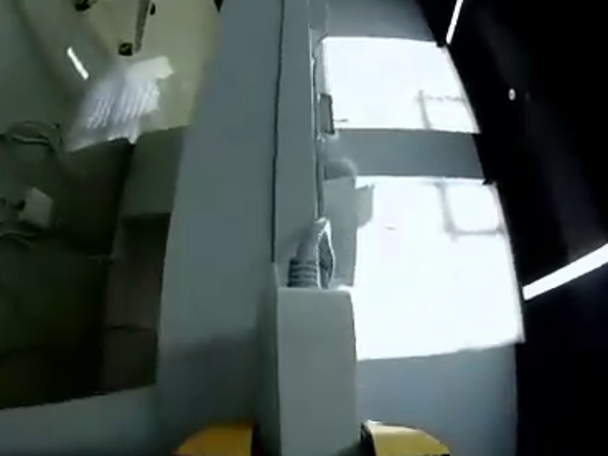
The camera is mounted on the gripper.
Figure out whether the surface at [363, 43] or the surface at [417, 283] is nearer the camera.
The surface at [417, 283].
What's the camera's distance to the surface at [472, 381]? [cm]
About 243 cm.
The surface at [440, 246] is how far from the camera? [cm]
About 293 cm.
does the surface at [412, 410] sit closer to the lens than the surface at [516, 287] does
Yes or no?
Yes.
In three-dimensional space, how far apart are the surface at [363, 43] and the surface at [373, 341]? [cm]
About 366 cm.
